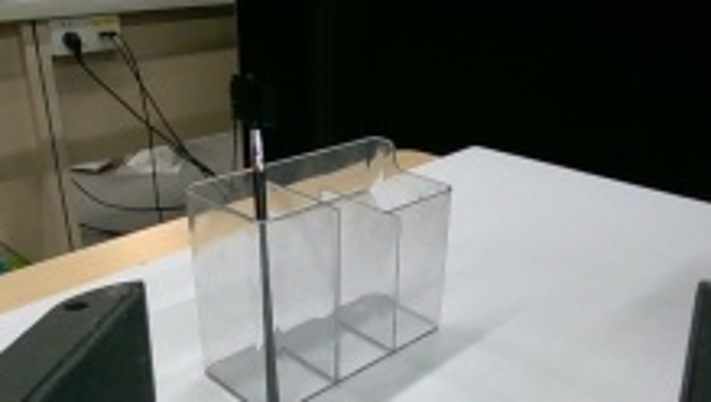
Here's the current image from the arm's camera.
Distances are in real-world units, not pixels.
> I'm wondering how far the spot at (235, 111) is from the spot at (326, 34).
I get 122.6 cm.
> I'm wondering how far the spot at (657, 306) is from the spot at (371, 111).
I get 120.1 cm.
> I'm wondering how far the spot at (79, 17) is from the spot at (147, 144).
I get 36.3 cm.
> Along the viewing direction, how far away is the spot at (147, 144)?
It's roughly 189.1 cm from the lens.
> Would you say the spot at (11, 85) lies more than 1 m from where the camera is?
Yes
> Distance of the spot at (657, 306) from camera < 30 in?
Yes
